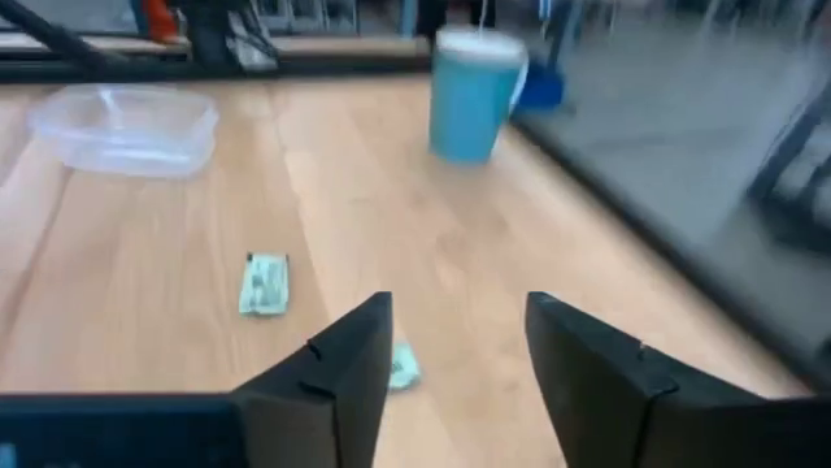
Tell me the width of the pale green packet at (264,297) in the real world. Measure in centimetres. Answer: 3.2 cm.
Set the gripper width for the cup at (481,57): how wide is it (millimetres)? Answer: 90 mm.
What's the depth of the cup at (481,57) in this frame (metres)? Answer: 0.400 m.
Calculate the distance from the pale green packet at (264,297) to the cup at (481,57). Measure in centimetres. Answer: 29.1 cm.
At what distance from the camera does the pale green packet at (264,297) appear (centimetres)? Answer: 29.9 cm.
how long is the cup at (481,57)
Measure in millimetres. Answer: 140 mm.
